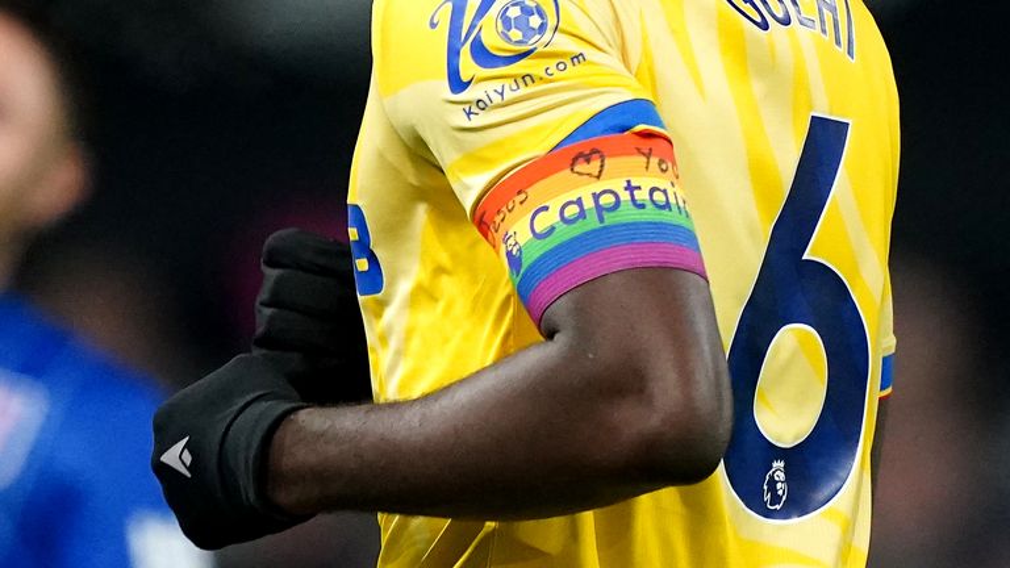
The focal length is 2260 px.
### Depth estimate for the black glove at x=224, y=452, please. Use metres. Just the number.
1.27

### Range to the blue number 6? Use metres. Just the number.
1.39

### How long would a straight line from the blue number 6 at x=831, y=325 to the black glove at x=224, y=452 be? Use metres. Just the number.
0.38

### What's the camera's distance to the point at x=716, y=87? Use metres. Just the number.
1.31

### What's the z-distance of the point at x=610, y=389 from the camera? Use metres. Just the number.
1.15

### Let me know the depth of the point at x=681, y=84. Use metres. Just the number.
1.30

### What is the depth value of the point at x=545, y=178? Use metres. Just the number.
1.19

